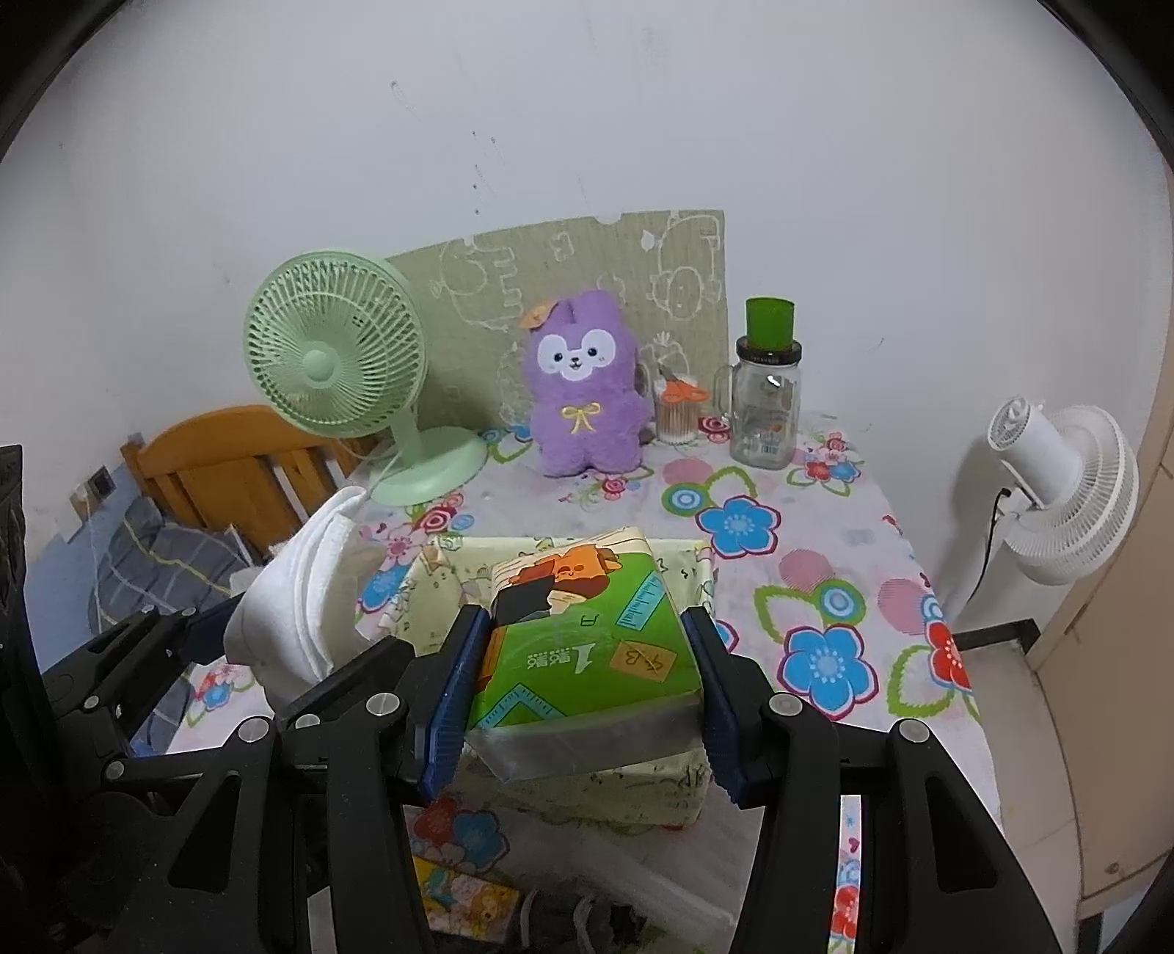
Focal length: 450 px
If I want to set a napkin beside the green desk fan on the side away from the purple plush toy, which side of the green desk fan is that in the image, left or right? left
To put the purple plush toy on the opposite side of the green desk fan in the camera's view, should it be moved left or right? left
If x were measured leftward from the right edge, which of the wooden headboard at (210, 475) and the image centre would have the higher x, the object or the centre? the object
